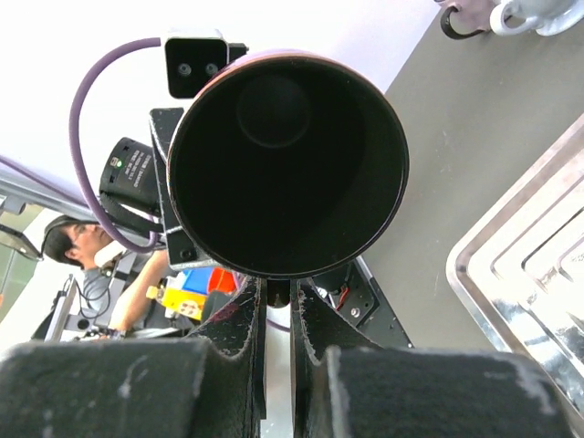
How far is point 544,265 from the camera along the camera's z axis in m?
0.326

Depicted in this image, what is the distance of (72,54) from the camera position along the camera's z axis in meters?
0.628

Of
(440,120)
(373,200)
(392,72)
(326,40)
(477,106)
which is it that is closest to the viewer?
(373,200)

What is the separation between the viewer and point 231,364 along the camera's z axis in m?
0.038

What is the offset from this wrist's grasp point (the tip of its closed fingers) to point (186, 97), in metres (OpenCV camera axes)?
(-0.070, -0.108, 0.101)

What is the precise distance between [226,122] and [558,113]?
0.386m

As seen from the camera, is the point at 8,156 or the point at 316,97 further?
the point at 8,156

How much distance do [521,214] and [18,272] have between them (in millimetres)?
4233

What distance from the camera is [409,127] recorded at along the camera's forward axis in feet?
1.943

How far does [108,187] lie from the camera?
0.289 m

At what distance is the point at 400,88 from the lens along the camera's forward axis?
26.05 inches

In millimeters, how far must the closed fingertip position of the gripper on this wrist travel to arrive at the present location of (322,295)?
486

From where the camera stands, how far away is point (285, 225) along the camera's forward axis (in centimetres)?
13.3

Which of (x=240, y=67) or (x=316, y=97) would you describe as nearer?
(x=240, y=67)

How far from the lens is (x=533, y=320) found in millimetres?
317

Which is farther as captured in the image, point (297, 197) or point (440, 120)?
point (440, 120)

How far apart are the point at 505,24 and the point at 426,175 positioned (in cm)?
19.9

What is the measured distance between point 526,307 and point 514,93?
10.29 inches

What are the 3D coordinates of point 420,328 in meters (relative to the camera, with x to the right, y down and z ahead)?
(0.152, 0.127, 0.422)

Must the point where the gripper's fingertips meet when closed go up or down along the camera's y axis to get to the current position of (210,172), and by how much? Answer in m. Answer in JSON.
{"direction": "up", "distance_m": 0.038}

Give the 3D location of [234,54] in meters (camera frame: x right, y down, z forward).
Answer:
(-0.040, -0.116, 0.246)

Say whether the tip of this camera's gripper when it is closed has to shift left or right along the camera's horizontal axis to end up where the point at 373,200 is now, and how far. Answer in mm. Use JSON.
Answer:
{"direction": "right", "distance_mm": 30}

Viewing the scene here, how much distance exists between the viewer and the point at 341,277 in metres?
0.563

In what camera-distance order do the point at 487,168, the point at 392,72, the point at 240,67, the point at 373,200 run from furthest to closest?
the point at 392,72
the point at 487,168
the point at 373,200
the point at 240,67

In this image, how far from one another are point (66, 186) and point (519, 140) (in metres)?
0.823

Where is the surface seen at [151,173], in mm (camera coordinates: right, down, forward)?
(-116, -40, 294)

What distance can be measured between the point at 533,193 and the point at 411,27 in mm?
478
